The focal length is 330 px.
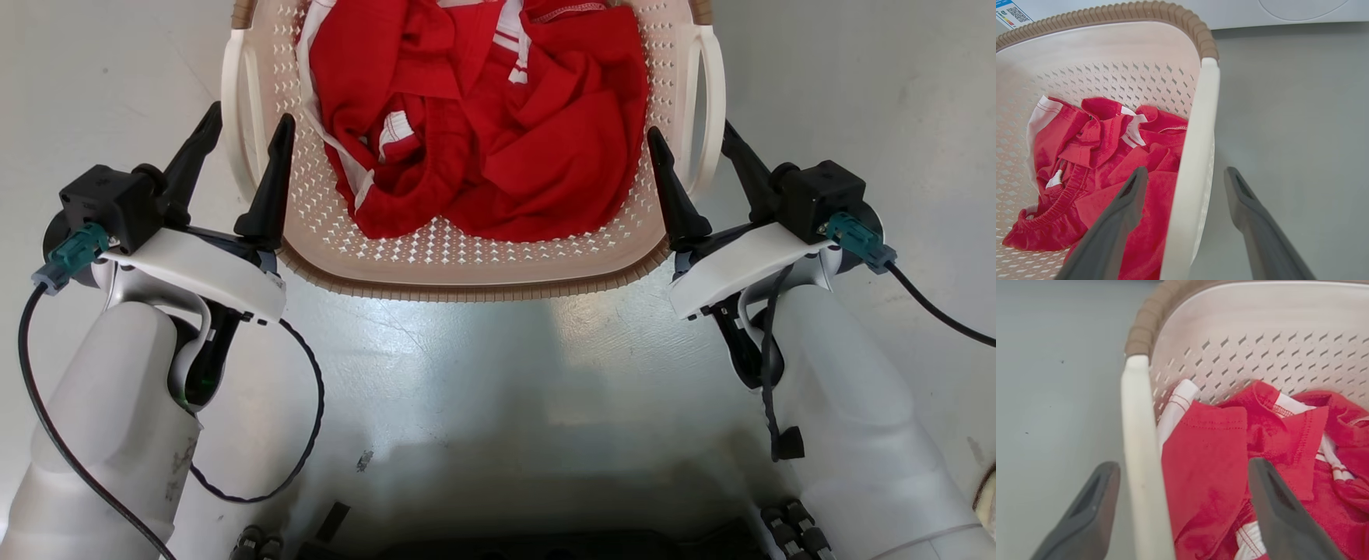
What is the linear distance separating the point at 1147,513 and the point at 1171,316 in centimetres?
10.8

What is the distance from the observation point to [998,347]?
27.2 centimetres

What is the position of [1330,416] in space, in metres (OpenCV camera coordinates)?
(0.132, -0.003, 0.291)

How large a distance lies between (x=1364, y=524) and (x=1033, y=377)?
27.7 centimetres

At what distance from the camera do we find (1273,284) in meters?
0.193

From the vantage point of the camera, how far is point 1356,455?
273 mm

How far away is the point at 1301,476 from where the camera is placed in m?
0.248

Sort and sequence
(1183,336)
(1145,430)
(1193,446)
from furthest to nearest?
(1193,446), (1183,336), (1145,430)

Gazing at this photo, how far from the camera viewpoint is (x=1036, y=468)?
0.241 metres

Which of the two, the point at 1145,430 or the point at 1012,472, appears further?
the point at 1012,472

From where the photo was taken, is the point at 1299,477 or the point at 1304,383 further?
the point at 1304,383

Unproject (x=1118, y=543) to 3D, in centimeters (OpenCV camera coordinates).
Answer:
(-4.5, 8.9, 23.2)

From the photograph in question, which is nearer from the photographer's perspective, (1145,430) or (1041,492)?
(1145,430)

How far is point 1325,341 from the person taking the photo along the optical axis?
0.248 m

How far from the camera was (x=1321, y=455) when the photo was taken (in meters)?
0.291

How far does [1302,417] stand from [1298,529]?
8.10 inches

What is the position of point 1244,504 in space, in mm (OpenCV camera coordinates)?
(43, 58, 223)

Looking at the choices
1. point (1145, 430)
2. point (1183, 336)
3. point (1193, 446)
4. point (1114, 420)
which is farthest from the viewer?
point (1114, 420)

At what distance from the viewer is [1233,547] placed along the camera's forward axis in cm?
22.7

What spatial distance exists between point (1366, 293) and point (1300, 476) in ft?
0.433

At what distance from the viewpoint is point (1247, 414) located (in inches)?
10.23

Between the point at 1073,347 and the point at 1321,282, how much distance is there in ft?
0.651
